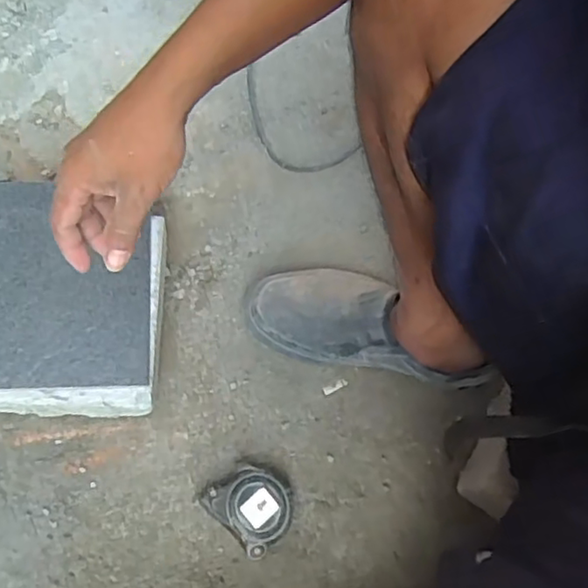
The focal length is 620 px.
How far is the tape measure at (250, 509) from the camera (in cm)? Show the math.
Endpoints: (221, 476), (280, 539)
Real size ≈ 8.3 cm
Size in the image = √((280 − 221)² + (539 − 476)²) = 86 px
Depth = focal length × real size / size in the image = 620 × 8.3 / 86 = 59.8 cm
